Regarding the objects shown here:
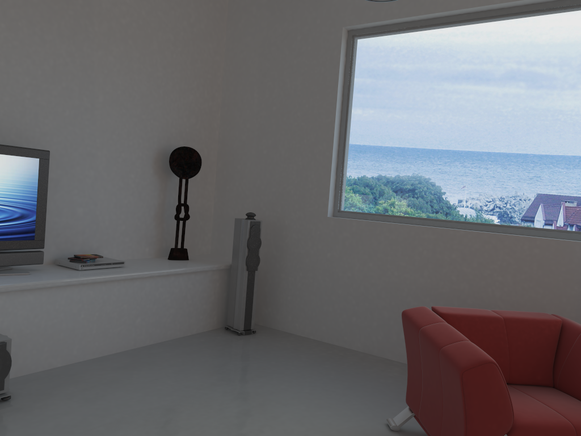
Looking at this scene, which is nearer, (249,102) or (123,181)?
(123,181)

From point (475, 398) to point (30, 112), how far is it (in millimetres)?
3689

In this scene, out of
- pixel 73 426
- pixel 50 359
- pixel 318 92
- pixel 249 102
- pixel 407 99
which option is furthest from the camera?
pixel 249 102

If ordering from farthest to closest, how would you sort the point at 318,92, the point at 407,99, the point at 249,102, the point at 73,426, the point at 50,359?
the point at 249,102
the point at 318,92
the point at 407,99
the point at 50,359
the point at 73,426

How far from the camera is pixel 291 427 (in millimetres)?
2978

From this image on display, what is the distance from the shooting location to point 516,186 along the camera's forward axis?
3.99m

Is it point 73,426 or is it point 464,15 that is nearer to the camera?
point 73,426

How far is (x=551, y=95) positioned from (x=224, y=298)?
134 inches

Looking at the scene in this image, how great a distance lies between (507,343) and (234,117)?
12.0 ft

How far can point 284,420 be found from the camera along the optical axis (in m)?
3.06

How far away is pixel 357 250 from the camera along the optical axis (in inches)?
183

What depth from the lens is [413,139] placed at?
4.48m

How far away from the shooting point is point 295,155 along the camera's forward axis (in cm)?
505

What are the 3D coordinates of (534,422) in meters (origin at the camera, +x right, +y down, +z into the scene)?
(1.14, 0.96, 2.36)

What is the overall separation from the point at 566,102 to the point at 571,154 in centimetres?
40

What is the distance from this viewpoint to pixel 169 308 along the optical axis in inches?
176

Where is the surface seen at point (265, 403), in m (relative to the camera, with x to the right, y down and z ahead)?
(-0.16, 1.21, 3.29)

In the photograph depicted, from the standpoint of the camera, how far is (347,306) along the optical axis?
470 centimetres

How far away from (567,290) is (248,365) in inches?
96.7

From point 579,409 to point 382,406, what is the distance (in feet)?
4.02

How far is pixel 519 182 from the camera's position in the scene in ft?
13.0

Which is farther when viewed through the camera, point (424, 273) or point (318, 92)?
point (318, 92)

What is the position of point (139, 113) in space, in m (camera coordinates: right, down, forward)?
(-1.42, -0.99, 4.76)
